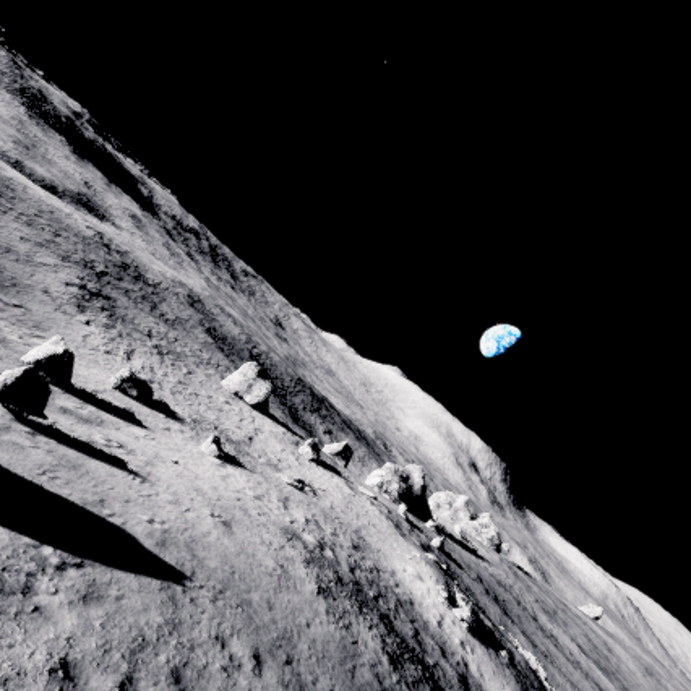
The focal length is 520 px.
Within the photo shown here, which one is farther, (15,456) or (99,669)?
(15,456)

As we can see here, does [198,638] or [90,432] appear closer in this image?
[198,638]

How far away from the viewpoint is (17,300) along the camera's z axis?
1743 inches

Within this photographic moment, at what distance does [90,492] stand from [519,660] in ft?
110

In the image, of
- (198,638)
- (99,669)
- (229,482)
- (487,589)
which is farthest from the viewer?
(487,589)

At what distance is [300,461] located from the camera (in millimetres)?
51749

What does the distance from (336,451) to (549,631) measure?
40.3m

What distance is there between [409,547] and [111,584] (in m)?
32.3

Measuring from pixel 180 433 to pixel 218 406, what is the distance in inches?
744

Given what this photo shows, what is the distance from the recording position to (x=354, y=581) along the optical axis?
2447 cm

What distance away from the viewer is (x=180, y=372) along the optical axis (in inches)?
2263

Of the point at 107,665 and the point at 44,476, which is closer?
the point at 107,665

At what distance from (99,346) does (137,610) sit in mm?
41349

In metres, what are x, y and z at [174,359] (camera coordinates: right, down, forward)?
(-18.60, 1.88, 60.59)

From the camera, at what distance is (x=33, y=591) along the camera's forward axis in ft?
31.8

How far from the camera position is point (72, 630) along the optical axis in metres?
9.30

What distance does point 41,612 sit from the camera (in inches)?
366

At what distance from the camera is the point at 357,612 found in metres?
20.6

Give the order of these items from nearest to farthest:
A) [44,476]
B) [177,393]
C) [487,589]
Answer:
[44,476] < [177,393] < [487,589]

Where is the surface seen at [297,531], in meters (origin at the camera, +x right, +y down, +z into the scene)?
(-2.30, 9.52, 26.27)

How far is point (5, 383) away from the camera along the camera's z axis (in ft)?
56.9

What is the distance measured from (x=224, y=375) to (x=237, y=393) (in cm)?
912

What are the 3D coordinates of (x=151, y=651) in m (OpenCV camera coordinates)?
(-3.62, 5.85, 10.08)
